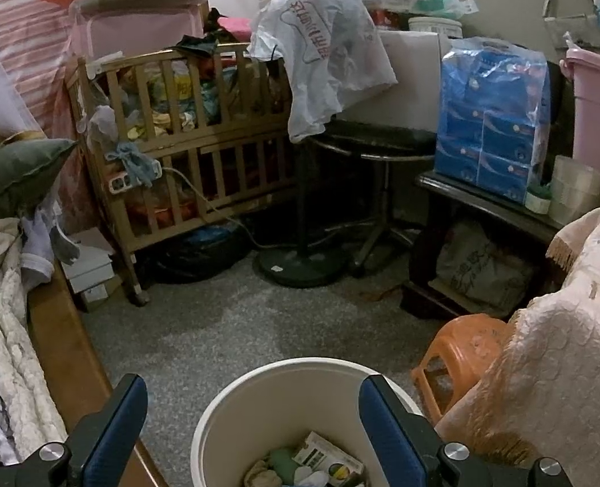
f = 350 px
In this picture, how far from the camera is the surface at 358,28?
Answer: It's 0.866 m away.
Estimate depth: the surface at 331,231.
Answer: Maybe 1.398 m.
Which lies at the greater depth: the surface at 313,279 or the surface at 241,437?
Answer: The surface at 313,279 lies farther out.
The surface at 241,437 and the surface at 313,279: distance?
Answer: About 0.799 m, straight-line.
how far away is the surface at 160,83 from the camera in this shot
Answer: It's about 0.939 m away.
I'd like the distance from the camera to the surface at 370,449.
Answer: It's roughly 0.442 m from the lens.
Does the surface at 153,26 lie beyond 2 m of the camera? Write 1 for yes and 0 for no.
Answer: 0
